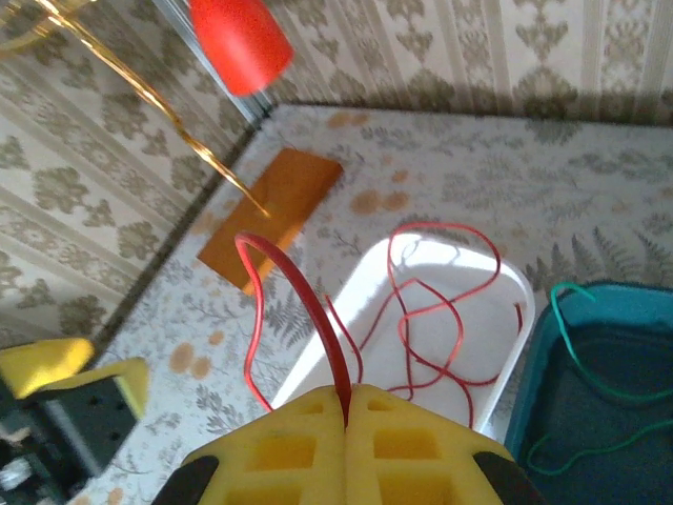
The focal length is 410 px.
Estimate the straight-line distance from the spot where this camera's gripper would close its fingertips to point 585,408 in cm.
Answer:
29.4

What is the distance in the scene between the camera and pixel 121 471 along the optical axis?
0.470 metres

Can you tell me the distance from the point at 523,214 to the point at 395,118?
9.46 inches

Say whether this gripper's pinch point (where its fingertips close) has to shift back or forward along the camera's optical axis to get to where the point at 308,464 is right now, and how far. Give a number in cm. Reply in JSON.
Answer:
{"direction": "back", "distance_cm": 2.1}

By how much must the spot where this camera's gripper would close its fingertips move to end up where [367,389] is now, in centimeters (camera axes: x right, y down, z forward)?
(0.5, -0.6, -0.6)

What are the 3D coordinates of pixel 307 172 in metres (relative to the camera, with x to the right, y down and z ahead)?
(-0.044, -0.111, 0.570)

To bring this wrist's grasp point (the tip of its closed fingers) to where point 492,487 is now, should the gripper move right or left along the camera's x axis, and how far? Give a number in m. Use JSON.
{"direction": "right", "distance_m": 0.020}

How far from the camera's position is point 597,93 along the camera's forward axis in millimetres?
418

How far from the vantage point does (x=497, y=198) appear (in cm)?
43.8

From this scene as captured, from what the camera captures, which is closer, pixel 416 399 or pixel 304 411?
pixel 304 411

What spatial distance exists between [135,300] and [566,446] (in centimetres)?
64.8

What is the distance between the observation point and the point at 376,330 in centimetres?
41.7

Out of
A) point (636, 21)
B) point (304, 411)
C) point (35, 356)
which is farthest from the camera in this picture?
point (636, 21)

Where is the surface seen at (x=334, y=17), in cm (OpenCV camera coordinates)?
(-0.6, -29.5, 51.3)

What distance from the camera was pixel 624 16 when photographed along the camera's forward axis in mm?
349

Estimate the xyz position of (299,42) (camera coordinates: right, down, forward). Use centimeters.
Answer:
(-5.8, -30.2, 58.8)

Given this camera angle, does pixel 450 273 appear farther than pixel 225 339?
No

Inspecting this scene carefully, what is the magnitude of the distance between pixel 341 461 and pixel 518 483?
2.5cm

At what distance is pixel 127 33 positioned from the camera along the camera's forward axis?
58.1 centimetres

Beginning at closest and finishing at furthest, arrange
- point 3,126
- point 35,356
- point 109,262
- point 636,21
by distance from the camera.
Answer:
point 35,356, point 636,21, point 3,126, point 109,262

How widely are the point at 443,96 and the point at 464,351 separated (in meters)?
0.337

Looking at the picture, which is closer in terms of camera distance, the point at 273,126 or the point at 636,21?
the point at 636,21

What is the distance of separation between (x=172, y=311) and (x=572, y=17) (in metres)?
0.571

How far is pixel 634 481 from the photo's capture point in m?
0.276

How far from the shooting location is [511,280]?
1.089 ft

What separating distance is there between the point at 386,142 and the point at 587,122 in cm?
23.5

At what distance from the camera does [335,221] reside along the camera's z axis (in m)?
0.521
